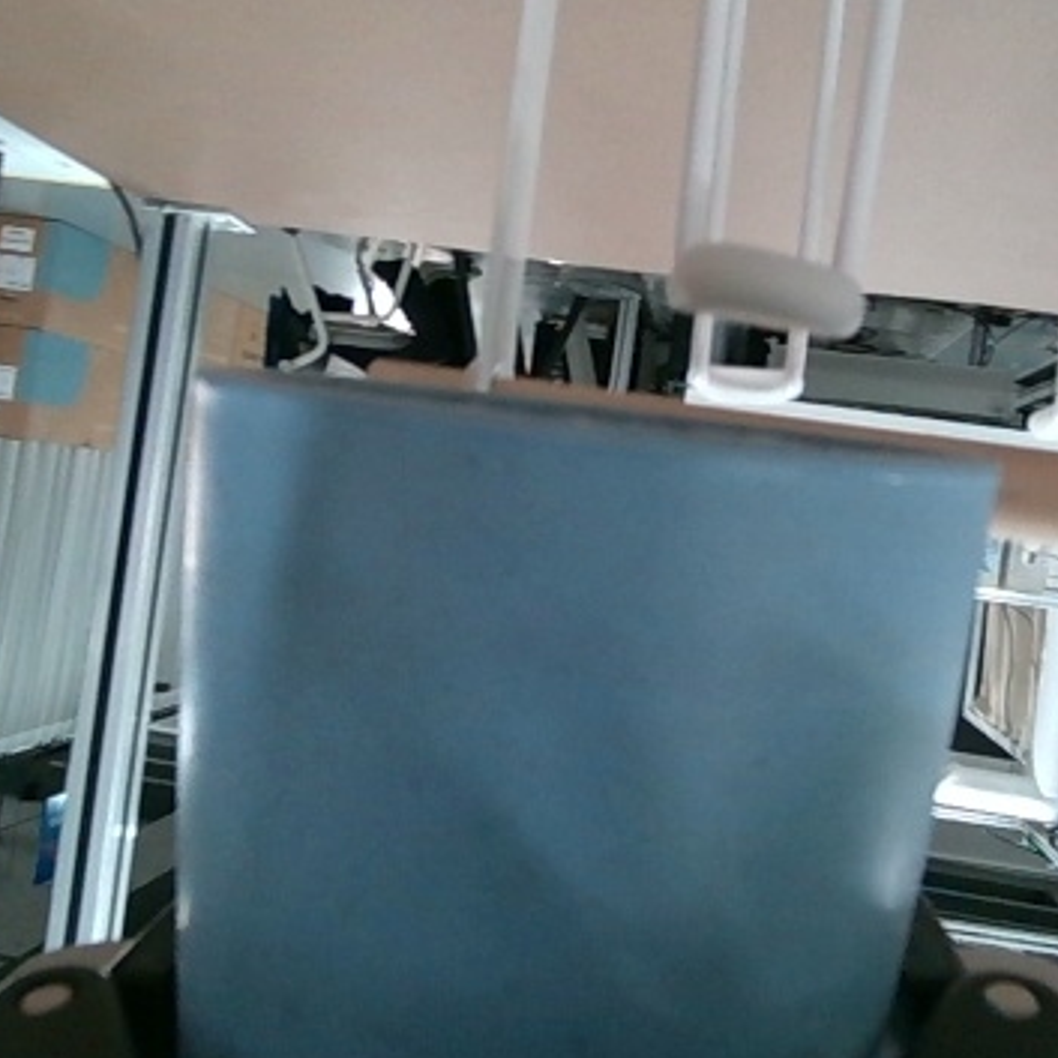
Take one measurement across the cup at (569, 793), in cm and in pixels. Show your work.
Actual size ≈ 6.5 cm
Edge pixels: (180, 769), (930, 816)
Size in the image = √((930 − 180)² + (816 − 769)²) = 751 px
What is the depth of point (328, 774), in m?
0.091
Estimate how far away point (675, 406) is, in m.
0.099
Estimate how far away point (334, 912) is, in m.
0.093
